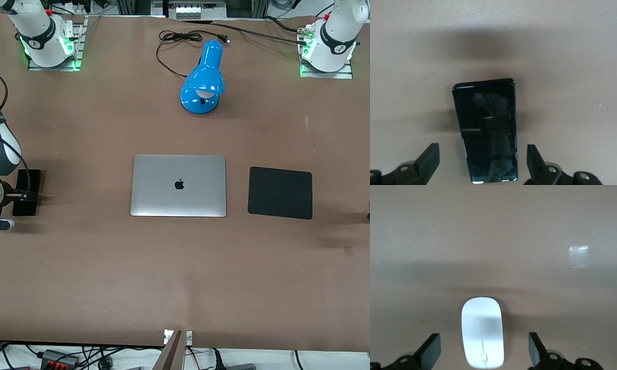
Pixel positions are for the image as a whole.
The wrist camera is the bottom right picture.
Determine the axial distance between the fingertips and the small white glossy oval mouse at (482, 337). No need to be exact. Answer in a sentence. -> Projected onto the approach axis, the distance from the fingertips to the small white glossy oval mouse at (482, 337) comes to 64 mm.
With depth held fixed, what translation aligns the gripper with the small white glossy oval mouse at (482, 337)? No need to be exact. Answer in a sentence. -> In the plane normal to the approach direction, the tool must move to align with the small white glossy oval mouse at (482, 337) by 8 mm to the left and 34 mm down.
